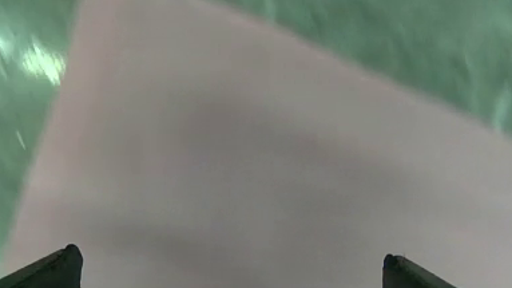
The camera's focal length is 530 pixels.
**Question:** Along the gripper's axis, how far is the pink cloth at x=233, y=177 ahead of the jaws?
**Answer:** Roughly 7.9 centimeters

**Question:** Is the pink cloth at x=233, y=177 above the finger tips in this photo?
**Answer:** Yes

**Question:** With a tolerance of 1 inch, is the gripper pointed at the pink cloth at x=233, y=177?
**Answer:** No

